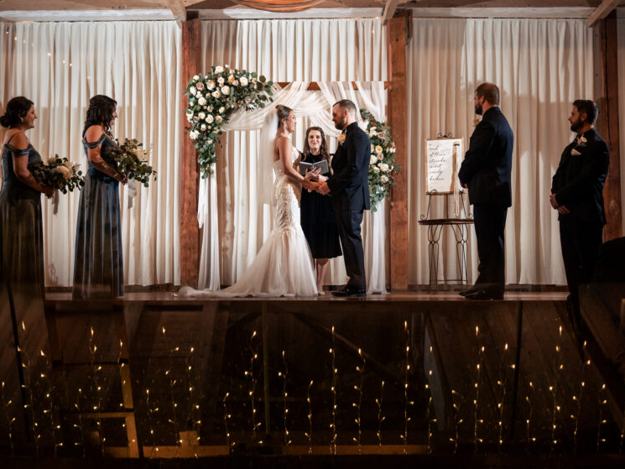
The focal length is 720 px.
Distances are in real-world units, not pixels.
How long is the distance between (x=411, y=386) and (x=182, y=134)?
5652 mm

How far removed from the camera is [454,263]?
817 cm

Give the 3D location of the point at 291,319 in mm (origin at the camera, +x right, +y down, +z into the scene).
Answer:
(-112, 451, 3846)

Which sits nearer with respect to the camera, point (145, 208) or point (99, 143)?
point (99, 143)

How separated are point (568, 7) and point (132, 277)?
5.78 metres

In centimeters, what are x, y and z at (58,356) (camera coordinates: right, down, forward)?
(-120, 58, 340)

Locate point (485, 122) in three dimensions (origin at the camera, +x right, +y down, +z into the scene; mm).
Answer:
(1300, -840, 5466)

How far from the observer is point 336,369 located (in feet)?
10.9

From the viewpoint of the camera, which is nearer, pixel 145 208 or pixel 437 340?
pixel 437 340

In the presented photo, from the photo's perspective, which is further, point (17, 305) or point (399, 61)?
point (399, 61)

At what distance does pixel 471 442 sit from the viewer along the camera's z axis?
9.37ft

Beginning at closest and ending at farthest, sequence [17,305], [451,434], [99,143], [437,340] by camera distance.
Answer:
[451,434], [437,340], [17,305], [99,143]

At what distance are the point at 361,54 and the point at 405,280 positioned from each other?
2656mm

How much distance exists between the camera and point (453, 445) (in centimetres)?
285

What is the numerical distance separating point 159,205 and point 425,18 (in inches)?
148

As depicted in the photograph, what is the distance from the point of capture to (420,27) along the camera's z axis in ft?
27.4

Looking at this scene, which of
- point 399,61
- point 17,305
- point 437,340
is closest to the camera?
point 437,340

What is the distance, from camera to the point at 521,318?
153 inches

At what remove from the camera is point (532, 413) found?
120 inches

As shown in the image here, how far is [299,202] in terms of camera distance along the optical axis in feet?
22.9

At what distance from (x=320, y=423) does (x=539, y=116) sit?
6.24m

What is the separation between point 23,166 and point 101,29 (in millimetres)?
3602

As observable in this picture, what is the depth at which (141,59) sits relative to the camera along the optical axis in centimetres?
836
